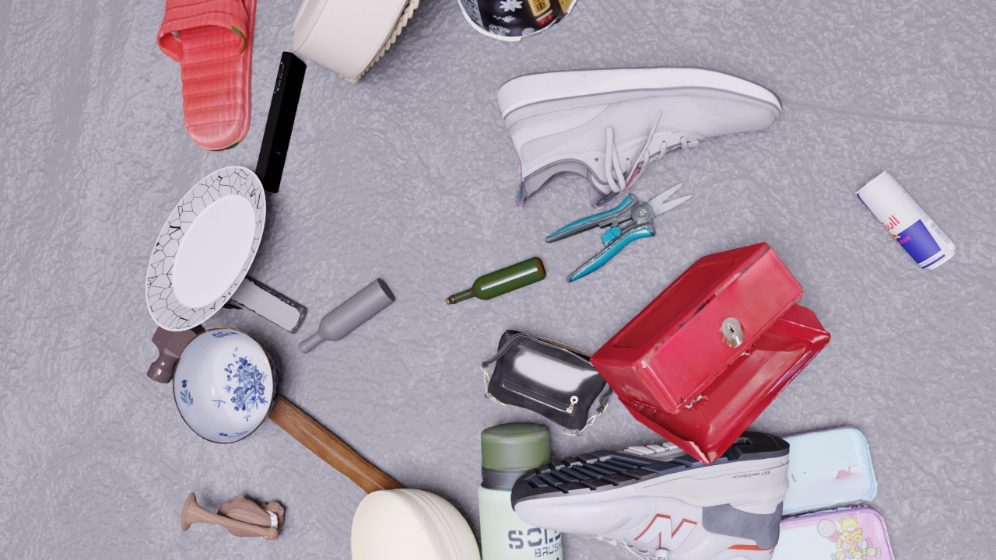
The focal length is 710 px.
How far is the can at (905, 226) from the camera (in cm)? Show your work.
Edges: (869, 180), (944, 263)
Real size across the line of sight ≈ 10.1 cm
Apparent size = √((944 - 869)² + (263 - 180)²) = 112 px
Distance from the camera = focal length · real size / apparent size = 710 · 10.1 / 112 = 64.0 cm
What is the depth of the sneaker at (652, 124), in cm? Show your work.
Edges: (503, 124), (781, 112)
Real size across the line of sight ≈ 26.4 cm
Apparent size = √((781 - 503)² + (124 - 112)²) = 278 px
Distance from the camera = focal length · real size / apparent size = 710 · 26.4 / 278 = 67.4 cm
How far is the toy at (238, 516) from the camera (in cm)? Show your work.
Edges: (182, 509), (283, 521)
Real size across the line of sight ≈ 10.6 cm
Apparent size = √((283 - 182)² + (521 - 509)²) = 102 px
Distance from the camera = focal length · real size / apparent size = 710 · 10.6 / 102 = 73.8 cm
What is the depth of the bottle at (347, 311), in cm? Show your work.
Edges: (299, 350), (388, 287)
Real size across the line of sight ≈ 11.4 cm
Apparent size = √((388 - 299)² + (350 - 287)²) = 109 px
Distance from the camera = focal length · real size / apparent size = 710 · 11.4 / 109 = 74.3 cm
